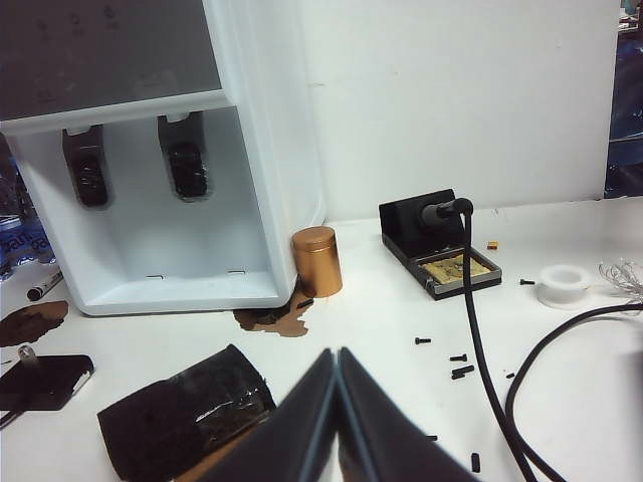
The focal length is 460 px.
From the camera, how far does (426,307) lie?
0.427 metres

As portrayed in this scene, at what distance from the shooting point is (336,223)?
656 millimetres

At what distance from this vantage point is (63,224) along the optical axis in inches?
18.63

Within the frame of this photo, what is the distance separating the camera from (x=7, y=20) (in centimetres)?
36.7

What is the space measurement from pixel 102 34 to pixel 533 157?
0.498 meters

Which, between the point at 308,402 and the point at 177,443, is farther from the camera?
the point at 177,443

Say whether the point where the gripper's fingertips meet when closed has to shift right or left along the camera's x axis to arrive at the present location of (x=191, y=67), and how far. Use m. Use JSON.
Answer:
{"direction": "left", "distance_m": 0.098}

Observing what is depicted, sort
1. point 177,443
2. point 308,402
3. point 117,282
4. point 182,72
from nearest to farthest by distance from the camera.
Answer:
point 308,402
point 177,443
point 182,72
point 117,282

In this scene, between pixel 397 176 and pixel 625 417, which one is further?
pixel 397 176

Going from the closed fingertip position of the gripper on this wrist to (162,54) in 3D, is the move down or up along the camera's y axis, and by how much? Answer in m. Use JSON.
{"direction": "up", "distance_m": 0.182}

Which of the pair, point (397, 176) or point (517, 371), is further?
point (397, 176)

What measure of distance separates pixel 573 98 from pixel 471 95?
0.386 ft

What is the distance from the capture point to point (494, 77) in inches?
21.78

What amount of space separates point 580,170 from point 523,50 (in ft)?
0.553

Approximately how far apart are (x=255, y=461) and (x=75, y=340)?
0.477 m

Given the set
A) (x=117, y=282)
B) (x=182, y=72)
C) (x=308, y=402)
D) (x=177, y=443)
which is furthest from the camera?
(x=117, y=282)

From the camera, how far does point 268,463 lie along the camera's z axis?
6.5 cm

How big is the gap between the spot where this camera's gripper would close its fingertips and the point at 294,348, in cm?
31.0

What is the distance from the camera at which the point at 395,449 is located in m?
0.063

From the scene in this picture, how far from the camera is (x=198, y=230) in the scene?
0.488m

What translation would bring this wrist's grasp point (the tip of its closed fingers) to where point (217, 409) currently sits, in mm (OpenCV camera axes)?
(-61, 71, 197)

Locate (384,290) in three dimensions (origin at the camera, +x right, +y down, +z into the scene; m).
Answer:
(0.058, 0.052, 0.467)

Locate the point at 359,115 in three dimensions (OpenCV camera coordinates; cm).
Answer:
(4.2, -16.2, 59.9)

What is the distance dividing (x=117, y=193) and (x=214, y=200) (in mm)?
107

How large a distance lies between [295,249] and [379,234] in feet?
0.548

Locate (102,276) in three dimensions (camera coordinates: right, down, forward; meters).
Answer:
(-0.251, 0.041, 0.514)

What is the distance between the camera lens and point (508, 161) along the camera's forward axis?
59.4 centimetres
